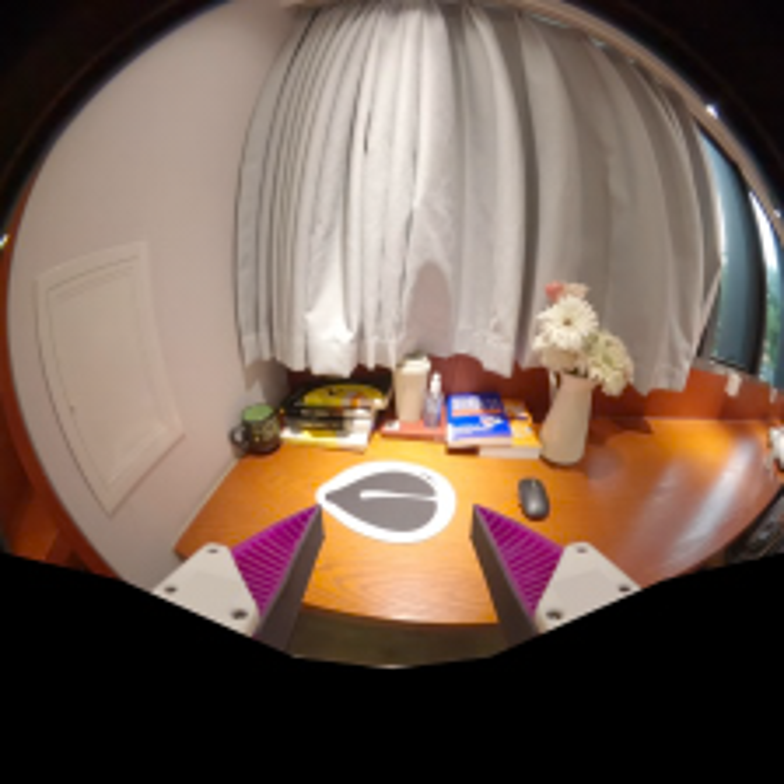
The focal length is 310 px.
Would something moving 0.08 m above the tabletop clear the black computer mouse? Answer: Yes.
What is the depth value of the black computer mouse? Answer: 0.506 m.
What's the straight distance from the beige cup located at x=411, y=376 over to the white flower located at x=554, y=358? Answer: 0.317 m.
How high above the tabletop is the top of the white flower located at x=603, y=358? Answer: 0.303 m.
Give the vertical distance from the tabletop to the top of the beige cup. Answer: 0.182 m.
